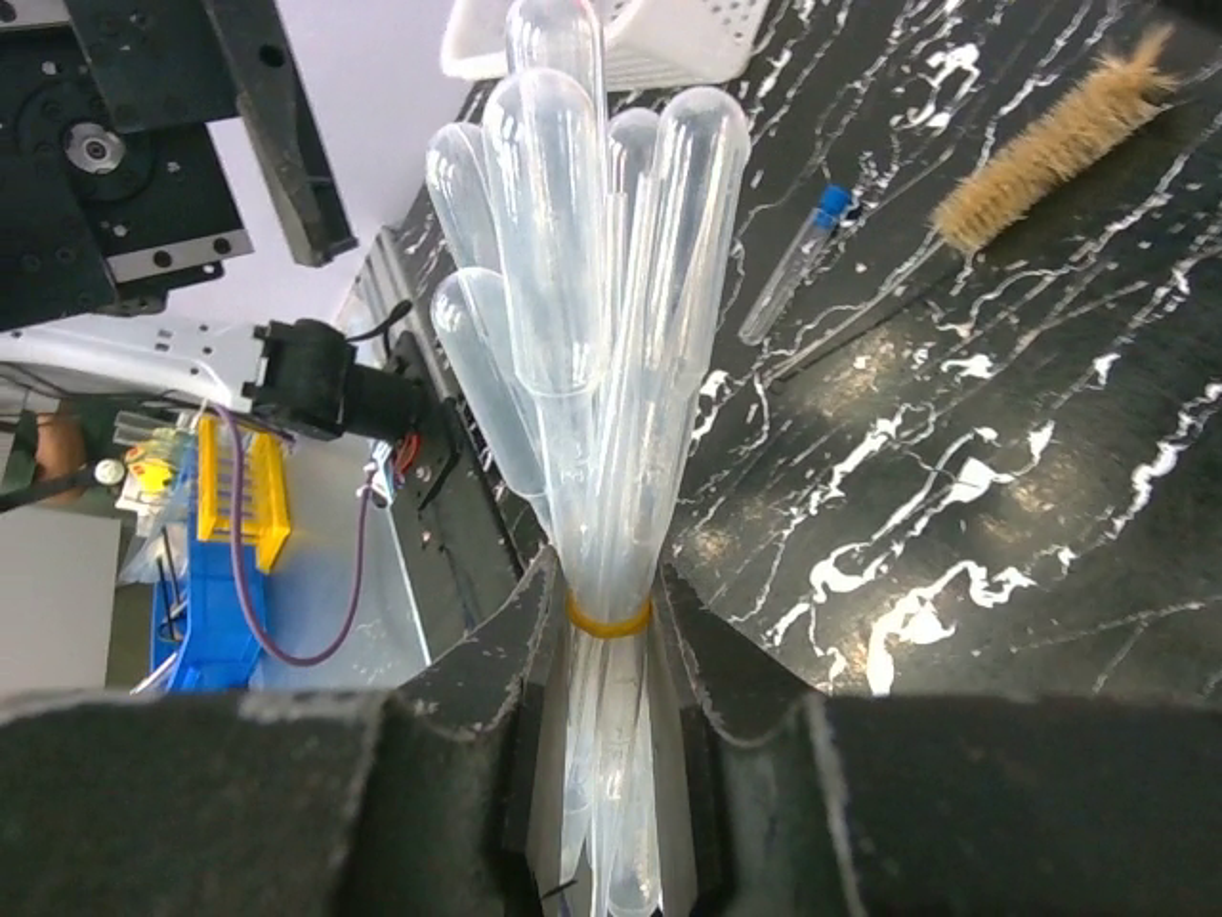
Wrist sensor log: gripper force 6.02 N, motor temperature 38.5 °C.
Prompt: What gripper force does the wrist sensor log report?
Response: The log reports a gripper force of 6.02 N.

Prompt: narrower than 6 centimeters, the tan bristle brush near (1060, 144)?
Response: yes

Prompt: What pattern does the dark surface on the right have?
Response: It has a marble pattern of irregular white veins on black.

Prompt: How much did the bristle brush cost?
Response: I can't tell the brush's price from the photo.

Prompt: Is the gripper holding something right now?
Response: Yes, it is.

